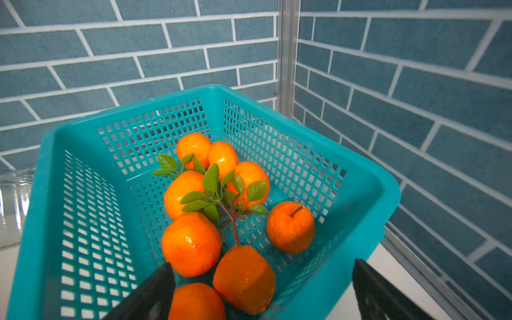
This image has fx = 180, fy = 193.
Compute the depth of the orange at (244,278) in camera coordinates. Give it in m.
Roughly 0.156 m.
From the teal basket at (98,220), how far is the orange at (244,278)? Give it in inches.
Roughly 6.9 in.
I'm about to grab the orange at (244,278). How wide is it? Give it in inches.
Roughly 2.2 in.
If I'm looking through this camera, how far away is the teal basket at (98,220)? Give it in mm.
Roughly 200 mm.
